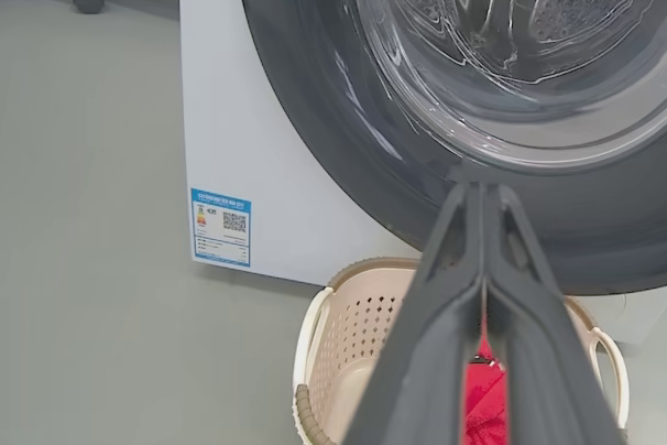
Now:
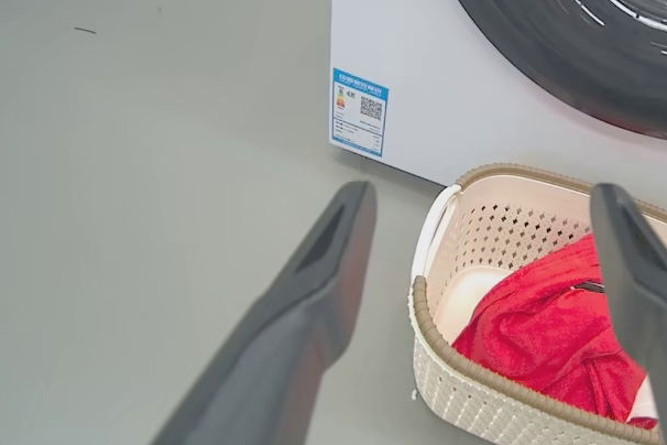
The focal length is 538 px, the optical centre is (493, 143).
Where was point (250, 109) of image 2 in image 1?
[100, 237]
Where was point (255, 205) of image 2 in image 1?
[116, 339]
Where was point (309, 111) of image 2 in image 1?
[167, 230]
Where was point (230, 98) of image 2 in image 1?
[77, 228]
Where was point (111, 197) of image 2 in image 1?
out of view
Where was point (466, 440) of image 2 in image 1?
out of view
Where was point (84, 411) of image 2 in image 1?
out of view
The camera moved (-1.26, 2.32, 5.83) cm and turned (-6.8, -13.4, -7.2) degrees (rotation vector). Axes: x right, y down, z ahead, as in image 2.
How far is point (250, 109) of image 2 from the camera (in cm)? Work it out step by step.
Same point in image 1: (100, 237)
Lens distortion: too large to triangulate
Depth: about 63.2 cm
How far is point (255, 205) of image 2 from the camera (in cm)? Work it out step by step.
Same point in image 1: (116, 339)
Lens distortion: too large to triangulate
Depth: about 55.5 cm
